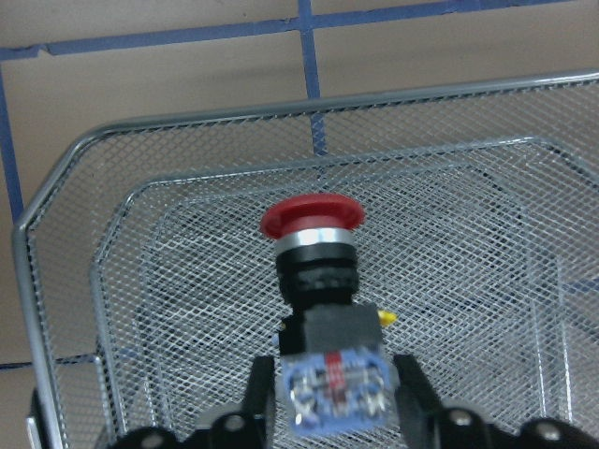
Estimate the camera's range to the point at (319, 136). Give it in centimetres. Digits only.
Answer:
33.9
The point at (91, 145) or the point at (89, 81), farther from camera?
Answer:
point at (89, 81)
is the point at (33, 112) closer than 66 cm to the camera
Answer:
Yes
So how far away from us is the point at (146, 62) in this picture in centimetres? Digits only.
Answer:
33.0
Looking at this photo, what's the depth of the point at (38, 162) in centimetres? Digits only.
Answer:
33.3
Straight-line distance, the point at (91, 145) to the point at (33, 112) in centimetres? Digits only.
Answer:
20.0
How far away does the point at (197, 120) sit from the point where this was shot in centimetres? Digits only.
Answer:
17.8
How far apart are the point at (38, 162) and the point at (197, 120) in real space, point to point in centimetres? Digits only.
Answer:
22.1
